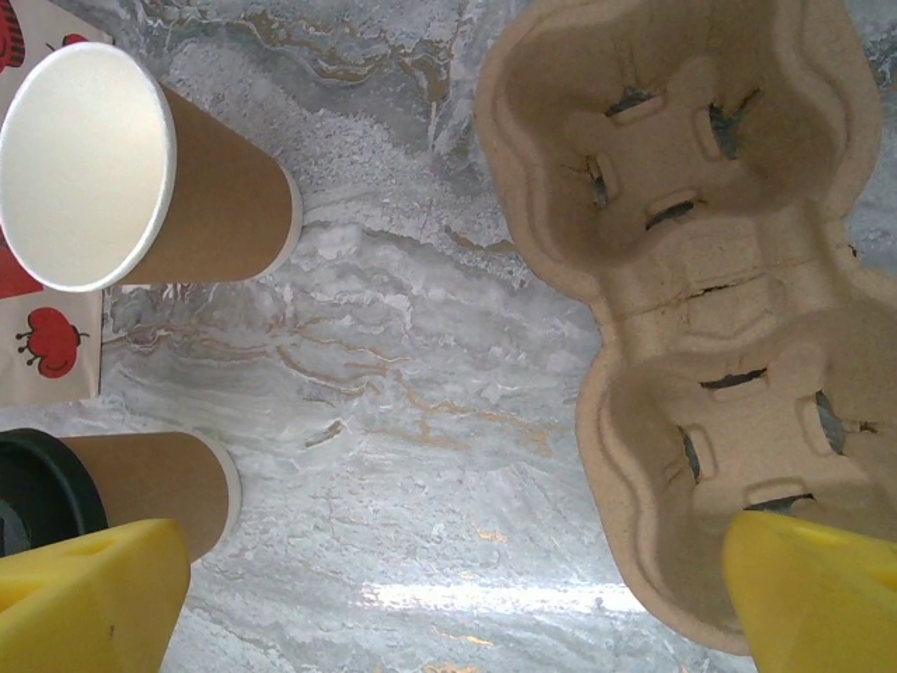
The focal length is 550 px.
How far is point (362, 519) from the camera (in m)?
0.256
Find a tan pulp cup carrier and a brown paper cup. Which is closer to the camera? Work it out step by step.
Tan pulp cup carrier: pixel (683, 146), depth ≈ 19.9 cm
Brown paper cup: pixel (129, 188), depth ≈ 24.6 cm
Depths: 19.9 < 24.6
Answer: tan pulp cup carrier
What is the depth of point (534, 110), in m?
0.192
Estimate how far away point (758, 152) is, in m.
0.179
